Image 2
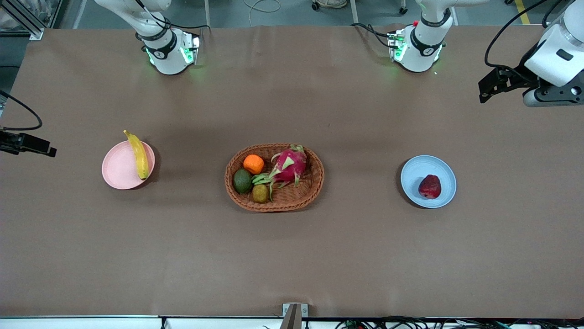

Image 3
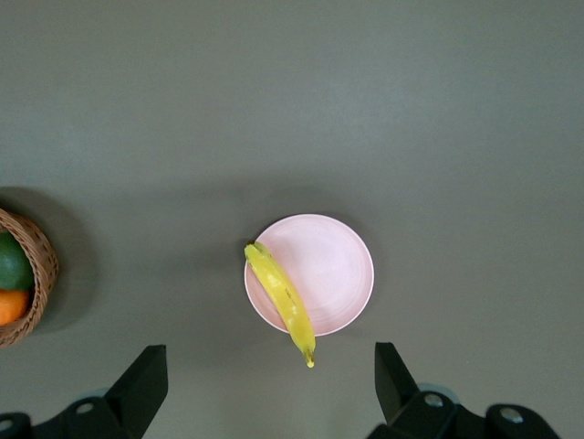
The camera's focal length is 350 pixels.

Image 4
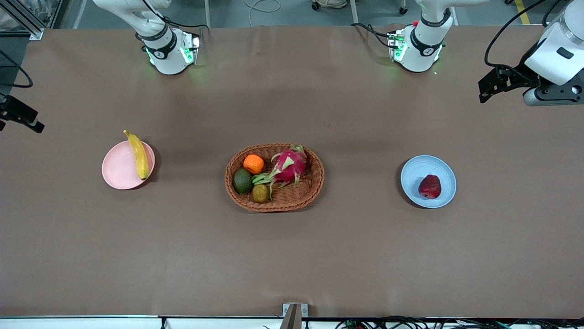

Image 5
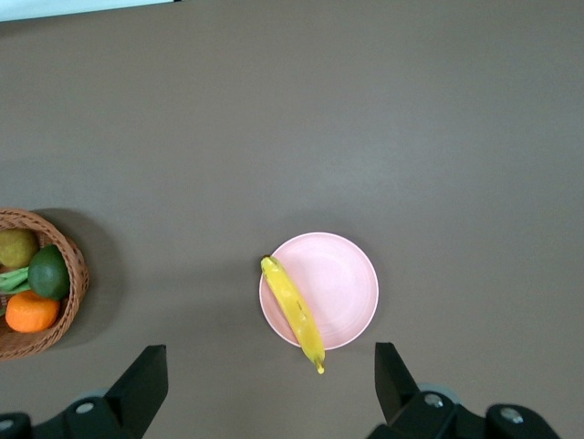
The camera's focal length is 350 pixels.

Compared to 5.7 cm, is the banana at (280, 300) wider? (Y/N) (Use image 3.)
N

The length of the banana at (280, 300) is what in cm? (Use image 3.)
That's around 17.9 cm.

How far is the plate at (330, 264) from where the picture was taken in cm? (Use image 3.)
Depth: 55.1 cm.

